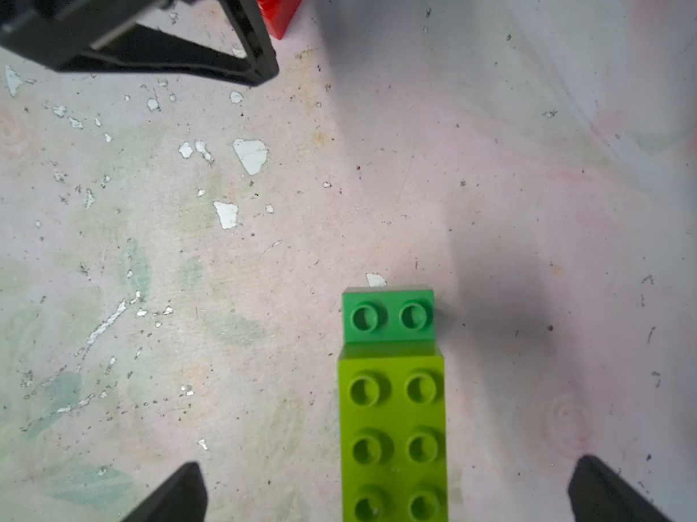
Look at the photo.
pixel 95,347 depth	0.24 meters
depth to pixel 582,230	0.22 meters
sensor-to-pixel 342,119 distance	0.23 meters
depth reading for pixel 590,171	0.22 meters
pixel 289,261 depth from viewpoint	0.23 meters
